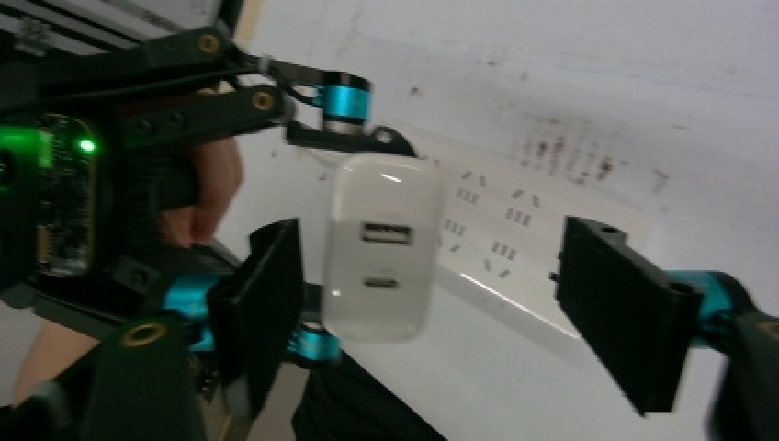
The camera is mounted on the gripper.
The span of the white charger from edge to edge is 1.3 inches.
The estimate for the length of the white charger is 2.2 inches.
